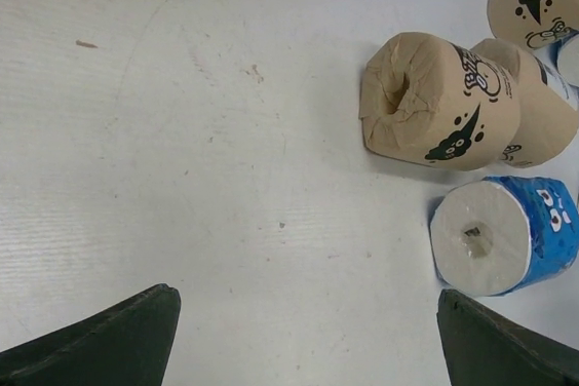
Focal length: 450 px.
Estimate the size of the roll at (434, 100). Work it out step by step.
Real span ≈ 14.7 cm
Edge pixels: (361, 86), (518, 117)
Span in pixels = sqrt((518 - 361)^2 + (117 - 86)^2) = 160 px
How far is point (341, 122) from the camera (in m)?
0.414
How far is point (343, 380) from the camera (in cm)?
38.0
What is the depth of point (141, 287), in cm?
29.5
